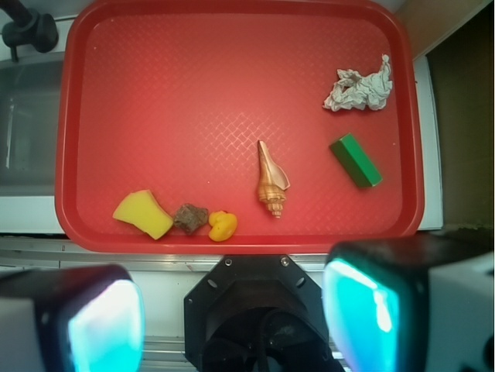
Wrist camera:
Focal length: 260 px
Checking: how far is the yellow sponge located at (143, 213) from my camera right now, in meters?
about 0.262 m
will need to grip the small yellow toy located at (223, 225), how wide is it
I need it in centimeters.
about 2.7 cm
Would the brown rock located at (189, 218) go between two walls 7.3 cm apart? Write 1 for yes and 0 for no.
1
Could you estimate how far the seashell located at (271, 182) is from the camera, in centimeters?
about 25.9 cm
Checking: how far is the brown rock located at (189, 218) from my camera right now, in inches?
about 10.5 in
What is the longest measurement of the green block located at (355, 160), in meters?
about 0.059 m
